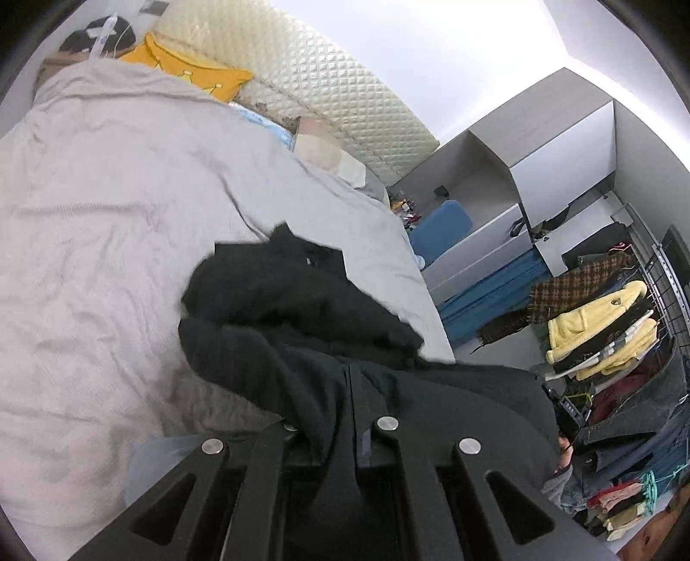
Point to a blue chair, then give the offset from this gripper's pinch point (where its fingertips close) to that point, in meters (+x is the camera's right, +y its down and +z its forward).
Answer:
(444, 220), offset (0.611, -0.500, 1.302)

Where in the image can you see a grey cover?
(108, 207)

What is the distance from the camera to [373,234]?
107.2cm

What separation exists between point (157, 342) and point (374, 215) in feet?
3.475

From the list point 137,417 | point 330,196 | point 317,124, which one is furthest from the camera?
point 317,124

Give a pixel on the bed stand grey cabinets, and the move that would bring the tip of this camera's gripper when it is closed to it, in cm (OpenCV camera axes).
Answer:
[539, 173], offset (120.4, -80.1, 100.4)

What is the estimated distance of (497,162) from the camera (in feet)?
4.115

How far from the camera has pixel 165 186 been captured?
45.6cm

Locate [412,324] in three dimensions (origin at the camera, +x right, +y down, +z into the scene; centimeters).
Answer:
(26.3, 9.2, 94.9)

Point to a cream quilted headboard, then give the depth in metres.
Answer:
(311, 74), 0.932 metres

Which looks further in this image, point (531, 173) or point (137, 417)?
point (531, 173)

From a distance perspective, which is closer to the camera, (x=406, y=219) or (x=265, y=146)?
(x=265, y=146)

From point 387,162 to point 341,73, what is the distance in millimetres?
655

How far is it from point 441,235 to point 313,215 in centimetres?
101.6

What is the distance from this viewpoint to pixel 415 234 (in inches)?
57.88

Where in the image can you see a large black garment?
(298, 311)

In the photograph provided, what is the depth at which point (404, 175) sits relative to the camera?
5.238 feet

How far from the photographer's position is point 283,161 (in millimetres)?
852

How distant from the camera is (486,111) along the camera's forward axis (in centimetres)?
120.9

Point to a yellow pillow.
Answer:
(186, 65)

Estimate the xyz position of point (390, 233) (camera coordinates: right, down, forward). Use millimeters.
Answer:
(236, -314, 1222)

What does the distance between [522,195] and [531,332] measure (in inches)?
43.94

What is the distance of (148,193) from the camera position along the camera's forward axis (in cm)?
41.7
